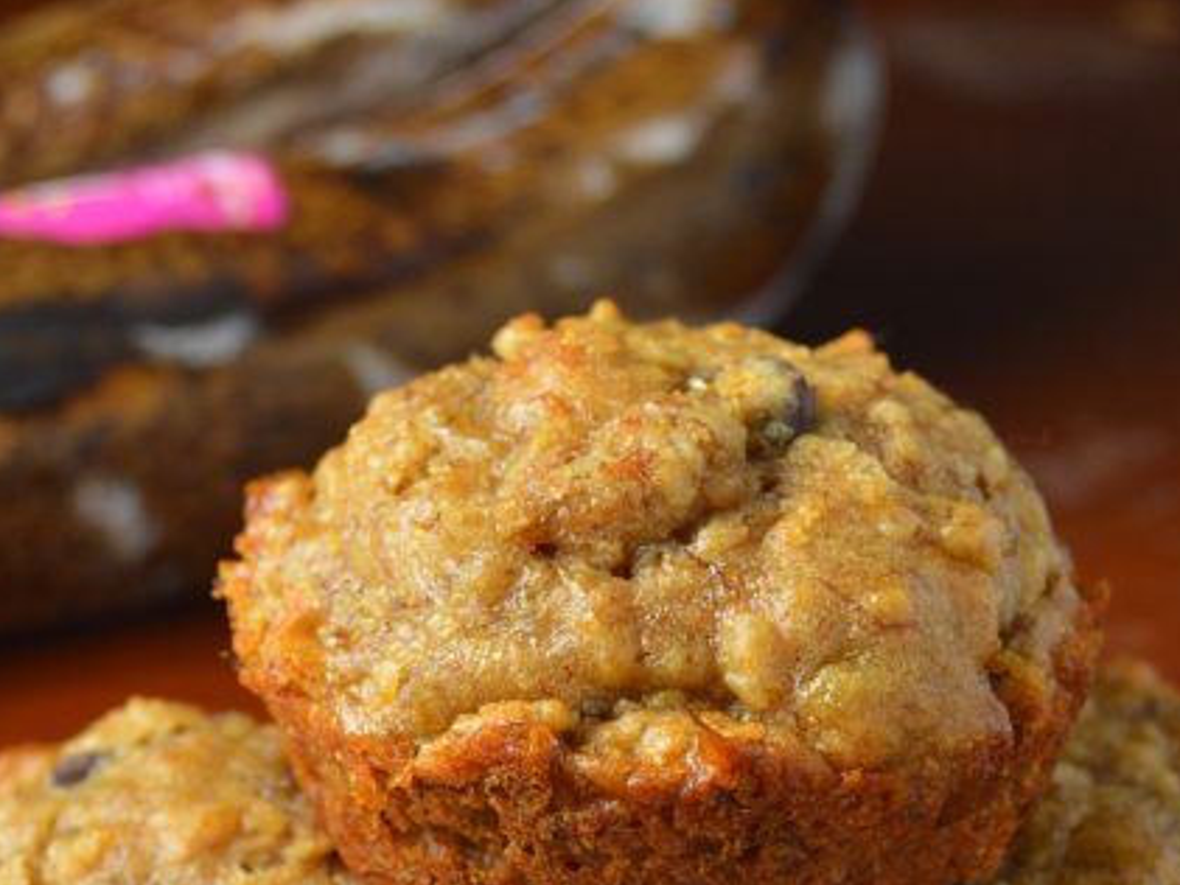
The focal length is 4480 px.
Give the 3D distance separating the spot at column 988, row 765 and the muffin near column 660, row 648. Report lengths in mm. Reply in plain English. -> Measured point to point, the spot at column 988, row 765 and the muffin near column 660, row 648 are 29 mm apart.
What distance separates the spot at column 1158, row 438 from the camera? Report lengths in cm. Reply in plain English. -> The spot at column 1158, row 438 appears at a camera distance of 58 cm.
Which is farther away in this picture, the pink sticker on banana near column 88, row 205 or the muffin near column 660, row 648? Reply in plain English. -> Ranking the pink sticker on banana near column 88, row 205 and the muffin near column 660, row 648 by depth, the farther comes out as the pink sticker on banana.
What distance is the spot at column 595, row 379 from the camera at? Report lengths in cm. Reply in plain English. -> In camera coordinates, the spot at column 595, row 379 has a depth of 38 cm.
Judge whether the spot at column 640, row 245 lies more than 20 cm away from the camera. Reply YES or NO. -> YES.
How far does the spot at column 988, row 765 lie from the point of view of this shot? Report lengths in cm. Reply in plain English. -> The z-distance from the camera to the spot at column 988, row 765 is 37 cm.
